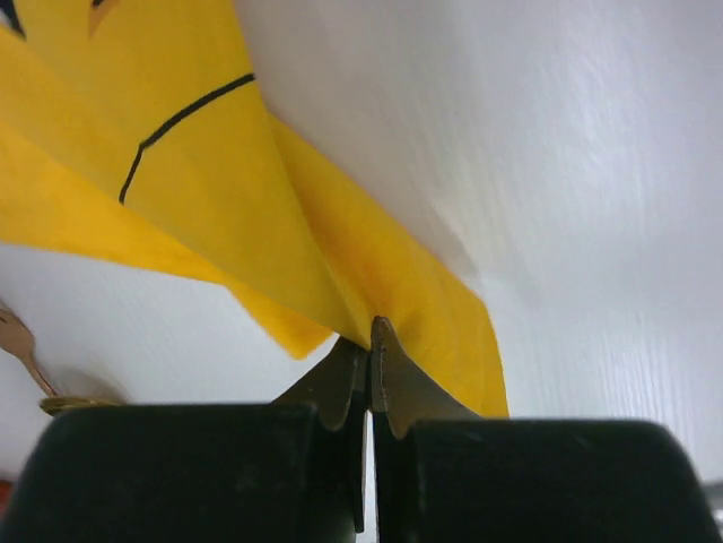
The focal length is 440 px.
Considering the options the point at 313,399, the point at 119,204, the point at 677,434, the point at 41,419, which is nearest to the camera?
the point at 313,399

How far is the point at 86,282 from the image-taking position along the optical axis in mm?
234

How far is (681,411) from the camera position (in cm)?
25.0

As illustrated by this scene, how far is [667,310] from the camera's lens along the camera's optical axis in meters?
0.221

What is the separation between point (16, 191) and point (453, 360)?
0.227 m

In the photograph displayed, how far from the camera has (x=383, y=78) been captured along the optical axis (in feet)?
0.592

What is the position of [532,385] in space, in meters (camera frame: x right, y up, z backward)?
(0.093, -0.063, -0.247)

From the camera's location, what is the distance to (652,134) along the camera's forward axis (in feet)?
0.602

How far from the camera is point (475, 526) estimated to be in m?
0.029

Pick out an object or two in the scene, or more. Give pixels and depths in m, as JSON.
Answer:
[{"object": "cloth", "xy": [226, 170], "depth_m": 0.186}]

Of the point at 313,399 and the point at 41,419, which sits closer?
the point at 313,399

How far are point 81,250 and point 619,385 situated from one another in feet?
0.977

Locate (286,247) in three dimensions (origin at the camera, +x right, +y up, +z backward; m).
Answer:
(-0.035, 0.011, -0.189)

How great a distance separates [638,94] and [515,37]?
56mm

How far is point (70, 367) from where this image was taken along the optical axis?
263 millimetres

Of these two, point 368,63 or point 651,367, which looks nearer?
point 368,63

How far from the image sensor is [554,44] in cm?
17.1

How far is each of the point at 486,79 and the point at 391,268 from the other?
0.290 ft
